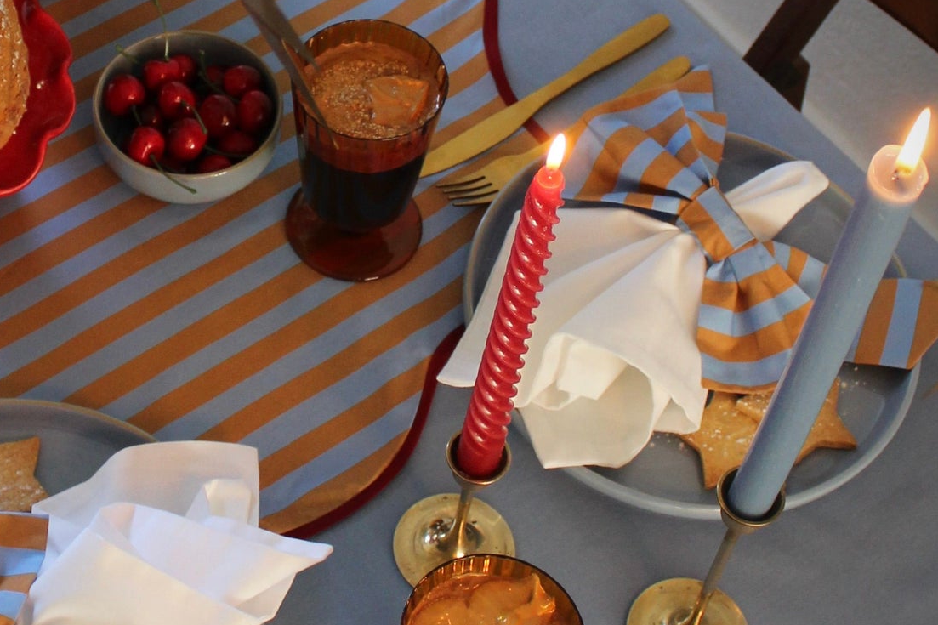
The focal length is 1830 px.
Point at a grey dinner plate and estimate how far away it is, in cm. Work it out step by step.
Location: (666, 450)
Edge pixels: (489, 211), (876, 454)
Apparent size = √((876 - 489)² + (454 - 211)²) = 457 px
True size ≈ 27.6 cm
Distance from the camera = focal length · true size / apparent size = 1830 · 27.6 / 457 = 110.5 cm
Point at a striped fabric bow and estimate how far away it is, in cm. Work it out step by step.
Location: (738, 261)
Edge pixels: (594, 117), (912, 364)
Apparent size = √((912 - 594)² + (364 - 117)²) = 403 px
True size ≈ 24.7 cm
Distance from the camera = focal length · true size / apparent size = 1830 · 24.7 / 403 = 112.2 cm
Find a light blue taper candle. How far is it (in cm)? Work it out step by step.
Location: (834, 319)
Edge pixels: (746, 514), (926, 109)
Apparent size = √((926 - 746)² + (514 - 109)²) = 443 px
True size ≈ 19.0 cm
Distance from the camera = focal length · true size / apparent size = 1830 · 19.0 / 443 = 78.5 cm
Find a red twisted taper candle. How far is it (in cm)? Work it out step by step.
Location: (511, 322)
Edge pixels: (471, 477), (559, 133)
Apparent size = √((559 - 471)² + (477 - 133)²) = 355 px
True size ≈ 16.4 cm
Distance from the camera = focal length · true size / apparent size = 1830 · 16.4 / 355 = 84.5 cm
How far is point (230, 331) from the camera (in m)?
1.17
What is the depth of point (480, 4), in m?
1.36
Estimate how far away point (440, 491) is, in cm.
110.6
